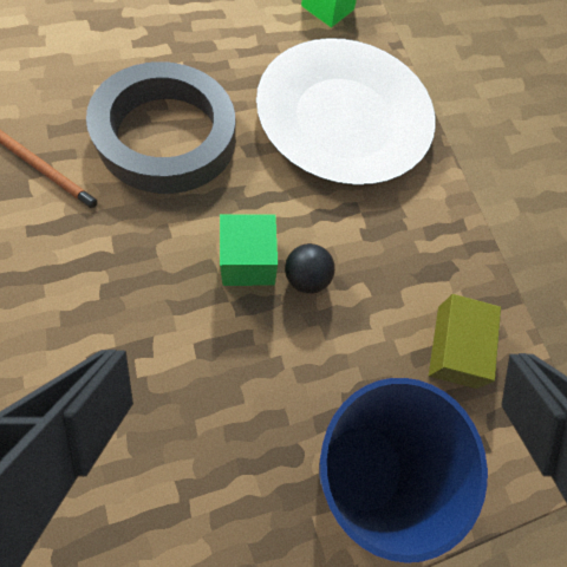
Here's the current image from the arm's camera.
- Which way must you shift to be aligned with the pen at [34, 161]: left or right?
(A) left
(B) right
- (A) left
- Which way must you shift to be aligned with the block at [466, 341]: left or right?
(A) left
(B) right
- (B) right
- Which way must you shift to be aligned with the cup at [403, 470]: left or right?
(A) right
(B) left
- (A) right
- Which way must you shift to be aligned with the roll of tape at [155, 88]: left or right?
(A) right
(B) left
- (B) left
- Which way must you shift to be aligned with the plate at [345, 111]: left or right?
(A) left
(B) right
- (B) right
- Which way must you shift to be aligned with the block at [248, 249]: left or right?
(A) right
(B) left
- (B) left
